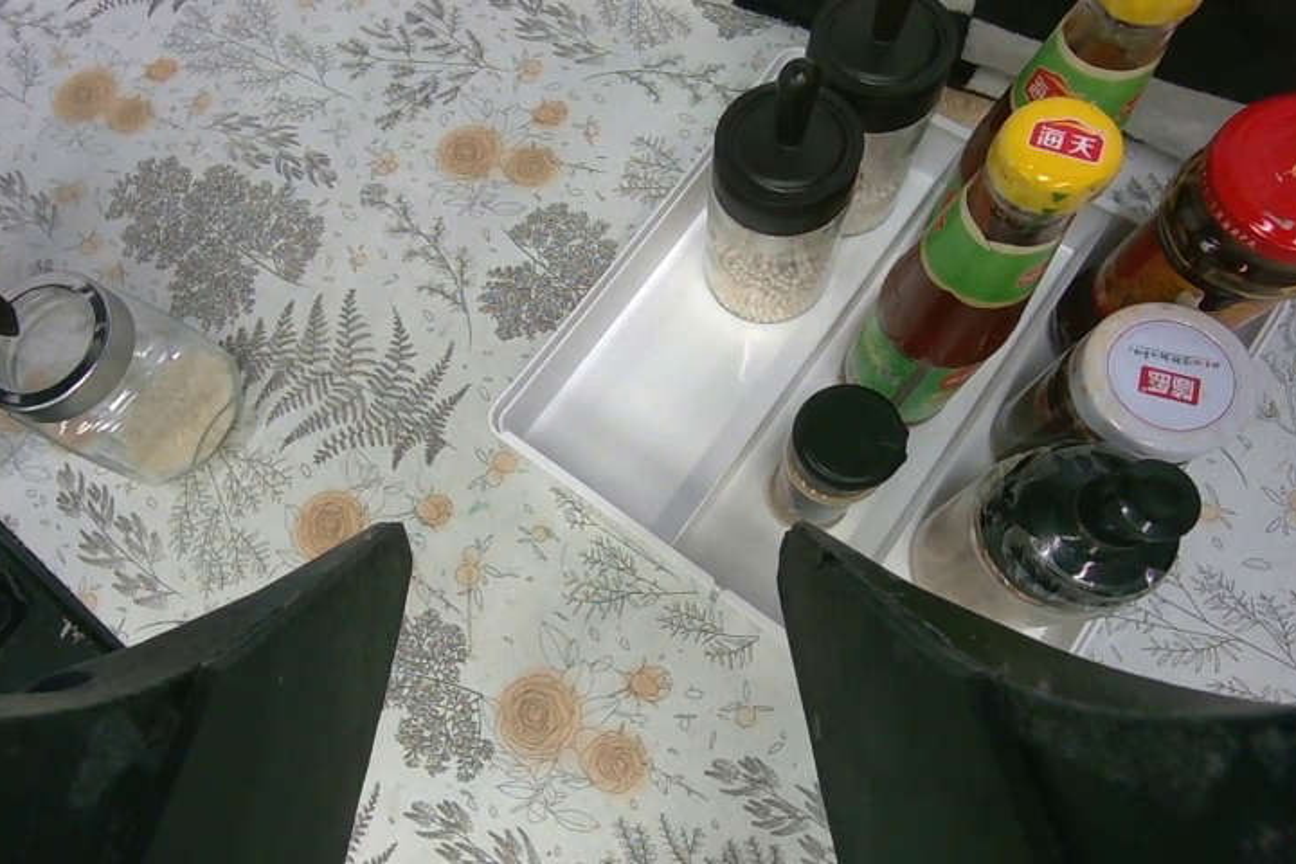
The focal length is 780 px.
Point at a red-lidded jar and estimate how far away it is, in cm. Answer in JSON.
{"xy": [1241, 243], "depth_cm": 26.8}
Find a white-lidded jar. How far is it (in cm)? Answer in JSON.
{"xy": [1151, 387], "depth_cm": 28.6}
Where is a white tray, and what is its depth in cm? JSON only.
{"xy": [652, 400], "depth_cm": 40.8}
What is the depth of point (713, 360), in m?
0.411
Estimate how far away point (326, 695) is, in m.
0.106
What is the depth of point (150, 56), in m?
0.525
